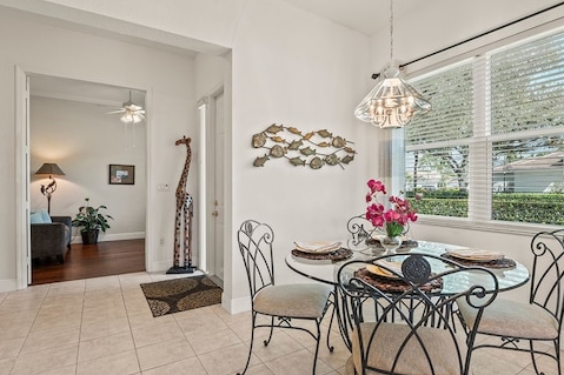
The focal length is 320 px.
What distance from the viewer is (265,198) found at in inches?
129

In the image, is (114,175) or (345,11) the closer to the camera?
(345,11)

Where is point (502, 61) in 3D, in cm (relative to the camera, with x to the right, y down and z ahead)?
(190, -108, 263)

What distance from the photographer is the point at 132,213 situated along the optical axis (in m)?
7.76

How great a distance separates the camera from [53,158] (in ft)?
23.0

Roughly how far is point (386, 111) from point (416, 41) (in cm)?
157

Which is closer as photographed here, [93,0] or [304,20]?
[93,0]

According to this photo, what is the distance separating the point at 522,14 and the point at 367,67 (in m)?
1.74

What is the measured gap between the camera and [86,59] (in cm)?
432

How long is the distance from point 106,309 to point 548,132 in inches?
164

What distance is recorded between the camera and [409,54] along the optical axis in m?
3.39

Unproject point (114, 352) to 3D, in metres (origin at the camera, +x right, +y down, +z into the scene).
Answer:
(-1.19, 1.19, 2.41)

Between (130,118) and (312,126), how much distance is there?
12.4 feet

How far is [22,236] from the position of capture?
3.97 m

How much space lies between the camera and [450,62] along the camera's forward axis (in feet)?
9.87

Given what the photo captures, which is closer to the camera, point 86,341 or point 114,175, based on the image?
point 86,341

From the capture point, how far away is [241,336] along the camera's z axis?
8.49 feet

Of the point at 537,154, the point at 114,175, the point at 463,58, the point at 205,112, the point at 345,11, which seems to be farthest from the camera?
the point at 114,175

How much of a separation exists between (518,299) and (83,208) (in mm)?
7781

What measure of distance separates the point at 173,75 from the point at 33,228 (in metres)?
2.99

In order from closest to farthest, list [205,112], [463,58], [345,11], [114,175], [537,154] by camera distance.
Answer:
[537,154], [463,58], [345,11], [205,112], [114,175]

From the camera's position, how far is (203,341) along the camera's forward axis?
254 centimetres

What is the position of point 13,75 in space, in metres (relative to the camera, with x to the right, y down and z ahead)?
(-3.03, -1.27, 3.94)
